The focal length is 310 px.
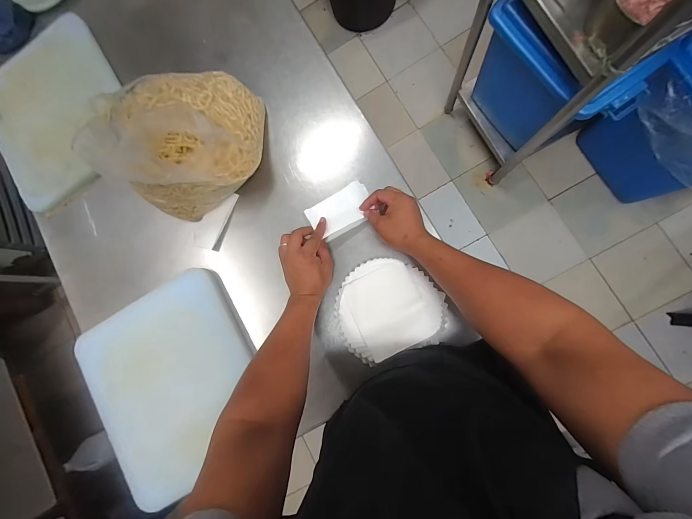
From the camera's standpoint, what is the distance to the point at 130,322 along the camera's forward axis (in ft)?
2.152

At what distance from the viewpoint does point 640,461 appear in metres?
0.205

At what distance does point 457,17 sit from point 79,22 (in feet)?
4.944

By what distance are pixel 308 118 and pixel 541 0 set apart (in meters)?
0.660

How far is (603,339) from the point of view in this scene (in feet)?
0.994

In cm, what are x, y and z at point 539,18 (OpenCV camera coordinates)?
(49.7, -62.1, 78.9)

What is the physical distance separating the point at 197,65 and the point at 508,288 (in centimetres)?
79.1

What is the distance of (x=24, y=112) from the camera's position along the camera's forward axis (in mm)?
709

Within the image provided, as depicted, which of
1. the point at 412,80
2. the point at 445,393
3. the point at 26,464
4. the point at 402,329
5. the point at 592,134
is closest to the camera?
the point at 445,393

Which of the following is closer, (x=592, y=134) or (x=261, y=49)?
(x=261, y=49)

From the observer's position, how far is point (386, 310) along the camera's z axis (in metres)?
0.555

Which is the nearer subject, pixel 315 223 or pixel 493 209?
pixel 315 223

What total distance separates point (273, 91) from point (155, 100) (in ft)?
0.759

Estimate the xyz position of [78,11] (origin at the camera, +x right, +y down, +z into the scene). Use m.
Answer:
(-0.666, -0.619, 0.764)

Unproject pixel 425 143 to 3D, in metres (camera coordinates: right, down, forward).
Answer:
(0.373, -0.543, 1.434)

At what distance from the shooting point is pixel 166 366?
665 mm

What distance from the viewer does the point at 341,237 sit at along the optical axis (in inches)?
24.93

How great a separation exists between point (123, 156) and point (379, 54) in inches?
56.85

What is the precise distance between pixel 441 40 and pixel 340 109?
48.22 inches

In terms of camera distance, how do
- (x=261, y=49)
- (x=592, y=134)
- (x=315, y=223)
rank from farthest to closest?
(x=592, y=134)
(x=261, y=49)
(x=315, y=223)

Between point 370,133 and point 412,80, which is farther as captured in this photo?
point 412,80

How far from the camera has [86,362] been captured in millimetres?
644

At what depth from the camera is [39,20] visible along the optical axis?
2.589 ft
